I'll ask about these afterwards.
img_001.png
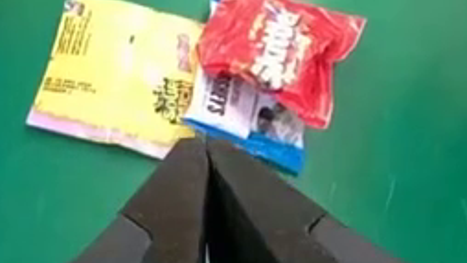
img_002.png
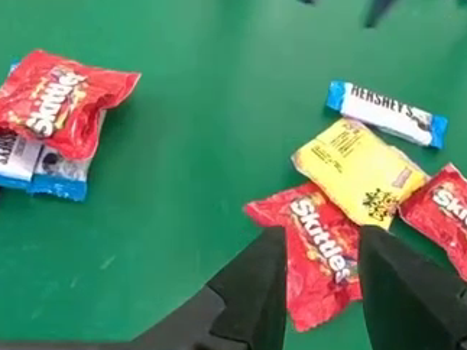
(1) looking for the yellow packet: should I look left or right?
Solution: Right
